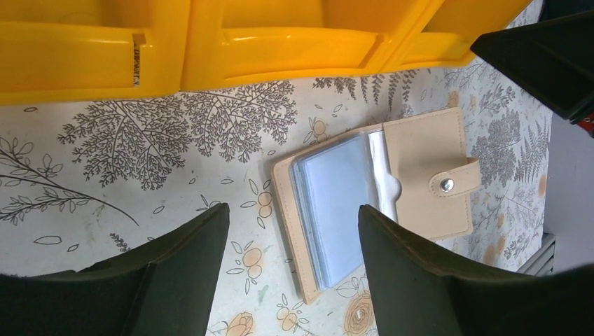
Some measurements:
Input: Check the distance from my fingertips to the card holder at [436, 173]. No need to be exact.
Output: 134mm
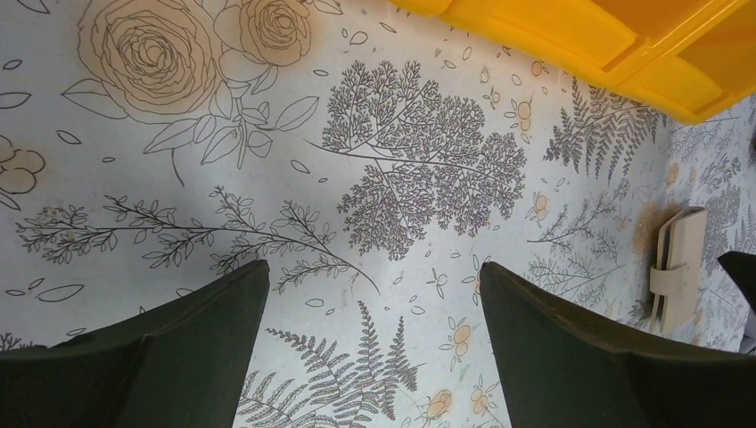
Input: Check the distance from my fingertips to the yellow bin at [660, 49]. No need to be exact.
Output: 170mm
